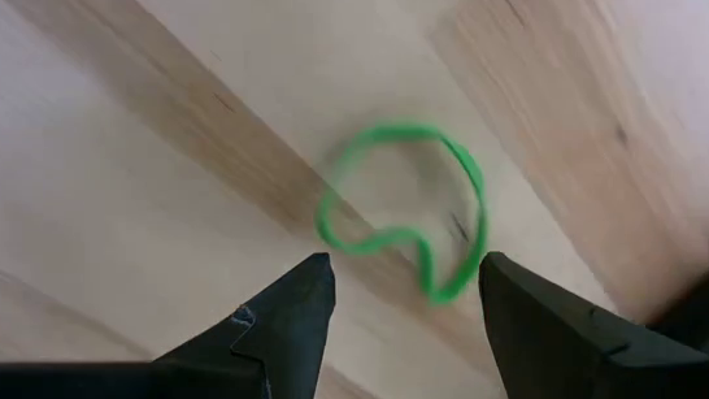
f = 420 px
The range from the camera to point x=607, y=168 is 13 centimeters.
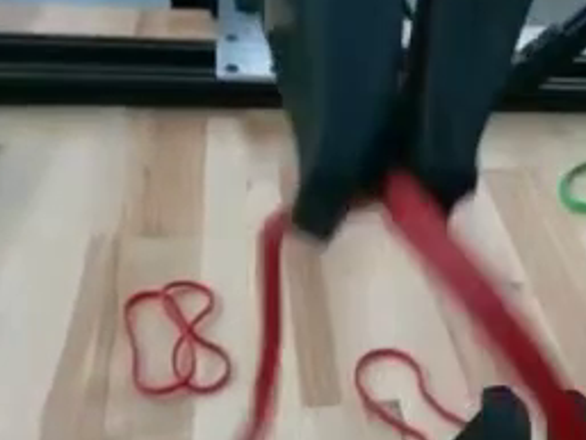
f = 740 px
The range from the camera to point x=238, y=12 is 63 centimeters.
